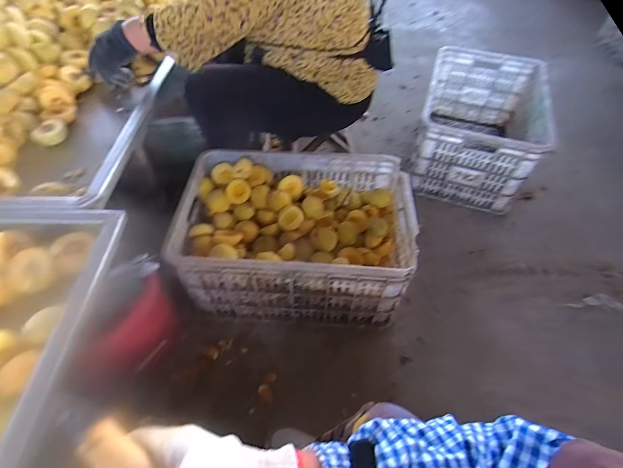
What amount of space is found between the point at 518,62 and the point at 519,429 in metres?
1.366

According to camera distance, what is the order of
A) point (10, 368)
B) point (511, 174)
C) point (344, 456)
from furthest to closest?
point (511, 174), point (10, 368), point (344, 456)

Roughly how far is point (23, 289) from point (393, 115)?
139.8 cm

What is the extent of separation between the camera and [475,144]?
3.485 feet

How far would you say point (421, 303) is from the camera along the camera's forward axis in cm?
95.5

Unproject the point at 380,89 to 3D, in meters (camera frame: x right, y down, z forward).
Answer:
(0.306, -0.643, 1.513)

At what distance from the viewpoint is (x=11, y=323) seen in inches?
18.57

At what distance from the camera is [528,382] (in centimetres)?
90.1

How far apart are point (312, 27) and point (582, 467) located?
0.848 meters

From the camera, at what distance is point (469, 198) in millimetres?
1214

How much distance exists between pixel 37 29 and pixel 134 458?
1027 millimetres

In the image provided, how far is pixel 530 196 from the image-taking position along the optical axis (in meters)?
1.292

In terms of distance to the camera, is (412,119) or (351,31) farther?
(412,119)

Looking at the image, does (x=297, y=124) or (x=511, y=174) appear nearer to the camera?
(x=511, y=174)

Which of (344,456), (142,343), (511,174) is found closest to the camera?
(344,456)

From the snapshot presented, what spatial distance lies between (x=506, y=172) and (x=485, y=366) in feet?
1.926

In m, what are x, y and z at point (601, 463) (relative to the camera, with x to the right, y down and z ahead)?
(0.196, 0.155, 0.230)

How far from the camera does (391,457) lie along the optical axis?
0.892ft

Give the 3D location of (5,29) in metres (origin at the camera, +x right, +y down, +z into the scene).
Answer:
(-0.665, -0.443, 0.738)

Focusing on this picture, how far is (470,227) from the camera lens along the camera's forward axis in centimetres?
126.8

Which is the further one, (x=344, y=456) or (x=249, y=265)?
(x=249, y=265)

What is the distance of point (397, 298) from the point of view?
2.567 ft

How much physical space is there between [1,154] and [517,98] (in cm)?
153.0
